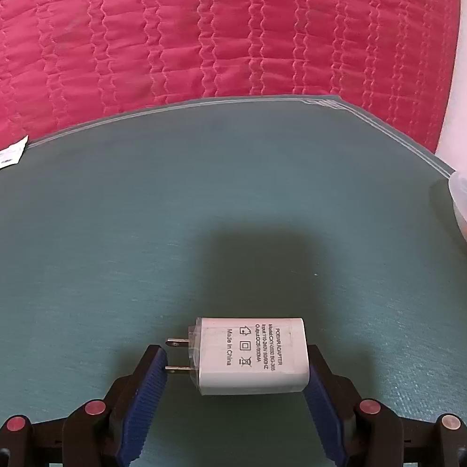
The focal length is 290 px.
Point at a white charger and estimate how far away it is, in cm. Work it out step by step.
Pixel: (234, 354)
Endpoints: (189, 356), (307, 356)
Span in pixels = 307 - 189 = 118 px
True span: about 4.6 cm
Depth = focal length * true span / span in pixels = 290 * 4.6 / 118 = 11.3 cm
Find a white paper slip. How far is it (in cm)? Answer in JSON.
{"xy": [7, 157], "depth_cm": 35.5}
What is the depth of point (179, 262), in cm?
19.4
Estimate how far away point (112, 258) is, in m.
0.20
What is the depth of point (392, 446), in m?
0.06
